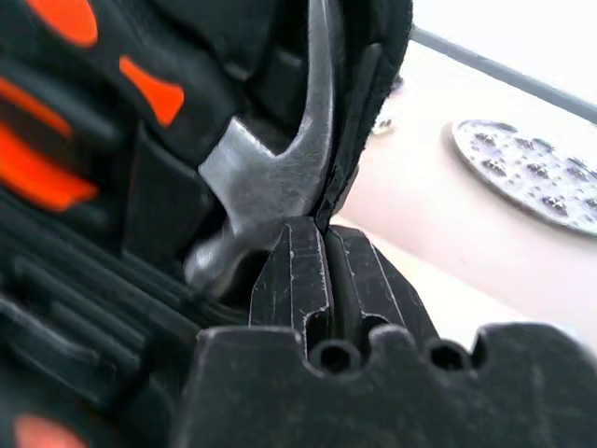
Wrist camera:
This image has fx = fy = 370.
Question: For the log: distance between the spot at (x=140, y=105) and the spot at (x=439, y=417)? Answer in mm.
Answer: 127 millimetres.

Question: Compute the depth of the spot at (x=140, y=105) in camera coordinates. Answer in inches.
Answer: 5.0 inches.

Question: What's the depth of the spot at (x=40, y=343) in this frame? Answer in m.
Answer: 0.144 metres.

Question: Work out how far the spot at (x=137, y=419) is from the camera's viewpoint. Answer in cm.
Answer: 14.2 centimetres.

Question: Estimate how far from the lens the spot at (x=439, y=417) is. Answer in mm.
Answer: 50 millimetres.

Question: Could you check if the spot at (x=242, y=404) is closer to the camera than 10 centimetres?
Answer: Yes.

